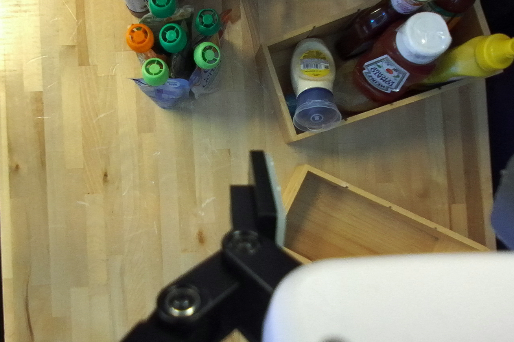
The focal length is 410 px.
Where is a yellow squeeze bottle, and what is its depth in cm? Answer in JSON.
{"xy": [477, 59], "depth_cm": 47.4}
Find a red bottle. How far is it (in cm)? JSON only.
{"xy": [398, 63], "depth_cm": 48.4}
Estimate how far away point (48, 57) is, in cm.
63.3
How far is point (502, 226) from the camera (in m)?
0.146
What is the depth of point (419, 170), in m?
0.648
